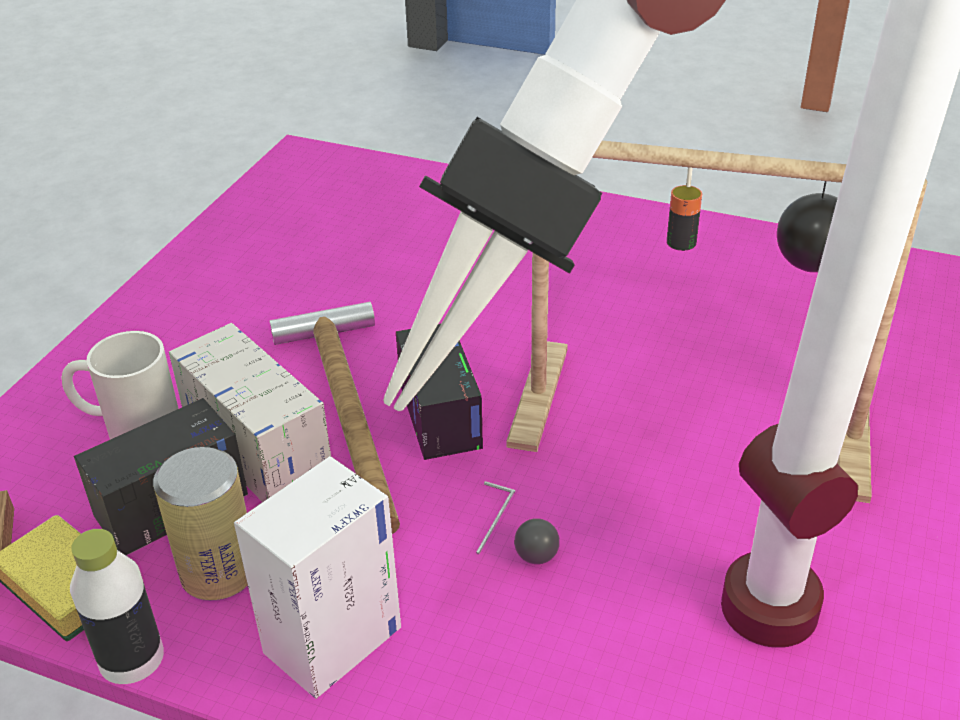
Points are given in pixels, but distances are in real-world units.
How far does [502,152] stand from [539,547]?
463mm

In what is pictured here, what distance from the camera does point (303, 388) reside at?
103.6 centimetres

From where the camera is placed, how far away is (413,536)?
1019 mm

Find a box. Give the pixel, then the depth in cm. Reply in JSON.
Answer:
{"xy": [321, 574], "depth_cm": 82.3}

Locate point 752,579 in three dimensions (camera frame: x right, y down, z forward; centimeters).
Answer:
(21.6, 17.4, 90.9)

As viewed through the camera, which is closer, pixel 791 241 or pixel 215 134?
pixel 791 241

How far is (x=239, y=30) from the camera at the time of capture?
13.239ft

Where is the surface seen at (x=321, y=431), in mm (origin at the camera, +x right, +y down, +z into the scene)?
(-143, 65, 1037)

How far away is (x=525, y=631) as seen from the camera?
936mm

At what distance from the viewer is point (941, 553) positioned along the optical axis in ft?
3.25

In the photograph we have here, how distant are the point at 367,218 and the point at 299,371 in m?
0.30

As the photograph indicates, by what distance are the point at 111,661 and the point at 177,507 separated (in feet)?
0.42

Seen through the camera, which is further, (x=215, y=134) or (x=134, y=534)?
(x=215, y=134)

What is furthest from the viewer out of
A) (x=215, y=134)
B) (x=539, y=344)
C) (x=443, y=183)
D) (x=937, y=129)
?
(x=215, y=134)

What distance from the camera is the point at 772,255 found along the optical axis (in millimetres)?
1352

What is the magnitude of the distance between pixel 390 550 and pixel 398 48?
324.9 cm

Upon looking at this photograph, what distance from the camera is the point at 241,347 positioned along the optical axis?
1085 millimetres

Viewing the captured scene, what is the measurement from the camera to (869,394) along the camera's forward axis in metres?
1.05
